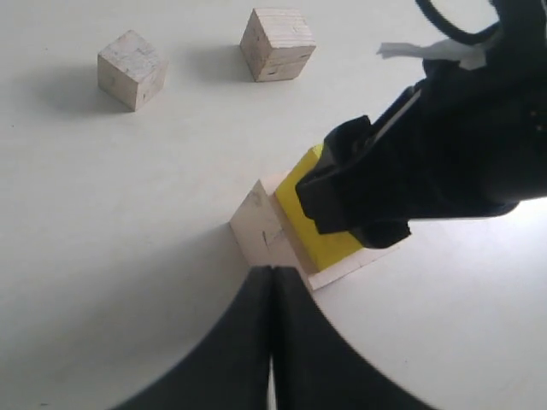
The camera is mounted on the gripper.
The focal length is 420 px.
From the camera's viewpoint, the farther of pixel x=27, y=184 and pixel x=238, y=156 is pixel x=238, y=156.
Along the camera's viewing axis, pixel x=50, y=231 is 29.6 cm out.
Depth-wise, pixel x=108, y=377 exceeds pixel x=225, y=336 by 19.0 cm.
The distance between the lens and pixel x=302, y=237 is 27.1 cm.
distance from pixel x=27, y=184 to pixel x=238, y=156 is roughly 16.5 cm
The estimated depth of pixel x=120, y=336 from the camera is 28.2 cm.
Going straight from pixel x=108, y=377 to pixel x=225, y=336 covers 23.2 cm.
